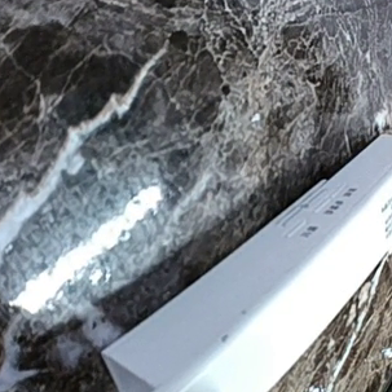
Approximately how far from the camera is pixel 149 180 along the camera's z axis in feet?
0.348

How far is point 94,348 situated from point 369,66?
0.164 meters

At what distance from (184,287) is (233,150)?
1.60 inches

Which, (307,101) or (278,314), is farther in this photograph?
(307,101)

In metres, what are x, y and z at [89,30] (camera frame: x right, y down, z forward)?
(-0.023, -0.036, 0.090)

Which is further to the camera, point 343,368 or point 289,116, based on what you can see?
point 343,368

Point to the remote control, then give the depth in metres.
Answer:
[281,294], 0.106 metres

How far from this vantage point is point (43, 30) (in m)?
0.083

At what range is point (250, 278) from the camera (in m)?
0.112

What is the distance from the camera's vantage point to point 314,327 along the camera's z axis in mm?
120

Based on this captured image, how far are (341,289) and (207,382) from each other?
59 millimetres

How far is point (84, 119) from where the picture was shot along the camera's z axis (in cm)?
9.2

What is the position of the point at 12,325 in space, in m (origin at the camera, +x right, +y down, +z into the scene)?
(-0.038, 0.027, 0.084)

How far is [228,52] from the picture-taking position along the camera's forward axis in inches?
4.74

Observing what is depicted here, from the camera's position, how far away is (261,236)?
0.128 m

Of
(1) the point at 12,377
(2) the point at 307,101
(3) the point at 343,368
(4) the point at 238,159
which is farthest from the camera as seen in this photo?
(3) the point at 343,368

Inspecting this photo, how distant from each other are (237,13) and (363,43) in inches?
3.47

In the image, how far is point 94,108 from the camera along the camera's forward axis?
0.306ft
